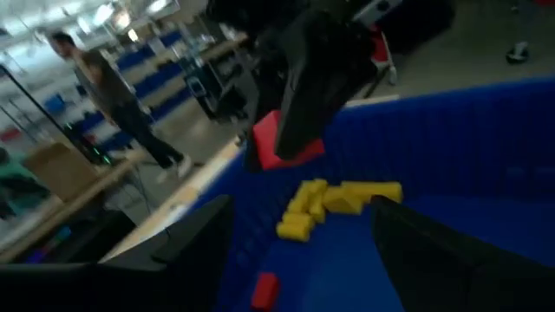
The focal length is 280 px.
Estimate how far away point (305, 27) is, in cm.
16.3
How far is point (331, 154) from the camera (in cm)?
56.6
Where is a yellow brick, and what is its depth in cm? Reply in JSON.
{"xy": [296, 232], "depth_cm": 55.4}
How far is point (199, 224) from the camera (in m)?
0.077
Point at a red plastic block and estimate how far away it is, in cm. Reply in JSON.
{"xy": [266, 290], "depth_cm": 47.2}
